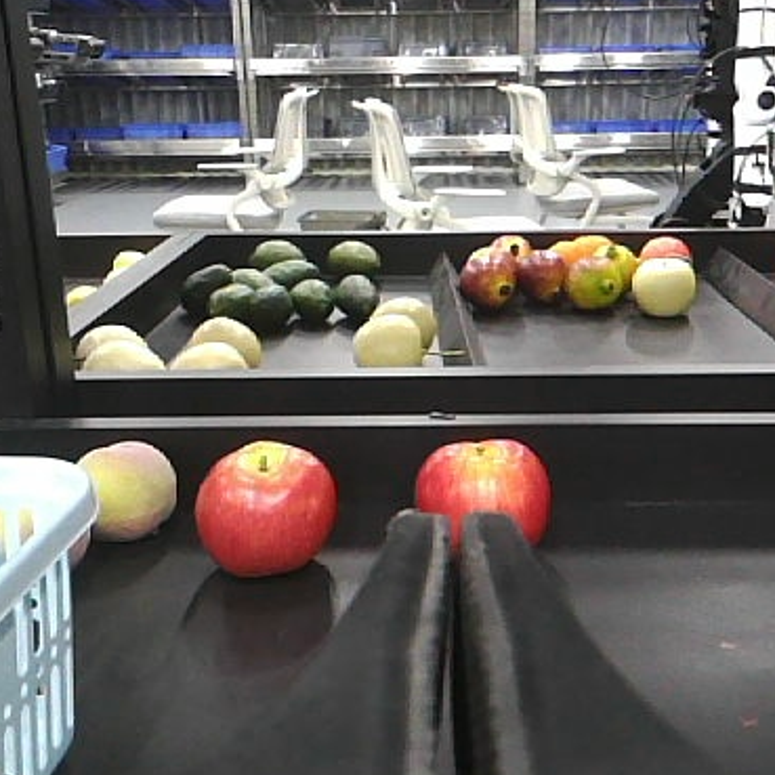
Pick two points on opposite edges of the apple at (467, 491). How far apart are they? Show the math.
Real size ≈ 9.7 cm
Edge pixels: (416, 491), (551, 491)
Apparent size = 551 - 416 = 135 px
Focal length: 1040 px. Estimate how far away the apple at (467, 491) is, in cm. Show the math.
Depth = focal length * real size / apparent size = 1040 * 9.7 / 135 = 74.7 cm
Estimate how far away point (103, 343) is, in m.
1.057
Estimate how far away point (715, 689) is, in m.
0.615
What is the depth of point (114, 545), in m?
0.802
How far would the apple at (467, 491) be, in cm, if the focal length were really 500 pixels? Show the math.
Depth = focal length * real size / apparent size = 500 * 9.7 / 135 = 35.9 cm
